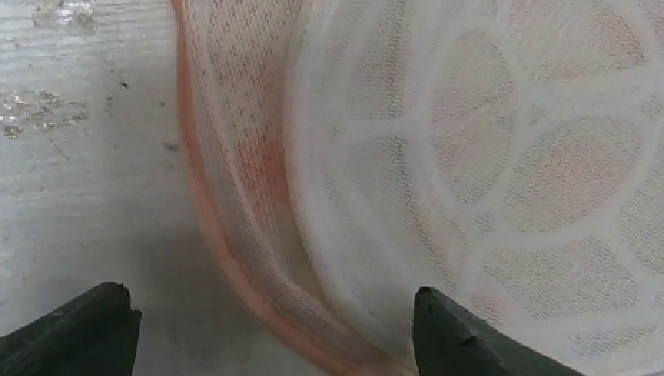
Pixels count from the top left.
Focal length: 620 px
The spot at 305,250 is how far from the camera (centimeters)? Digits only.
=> 15.3
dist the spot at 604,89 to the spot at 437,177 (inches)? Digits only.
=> 2.1
